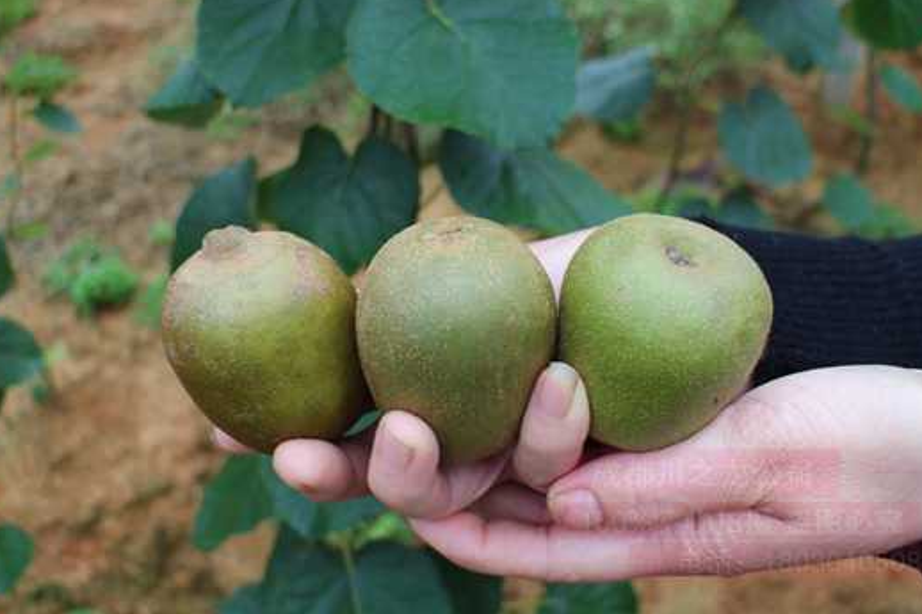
- the green kiwifruit near x=458, y=331 aperture needed: 5.8 centimeters
- lens-to-green kiwifruit near x=458, y=331 distance: 42.2 centimeters
- camera-to-green leaf near x=469, y=50 distance: 50.2 centimeters
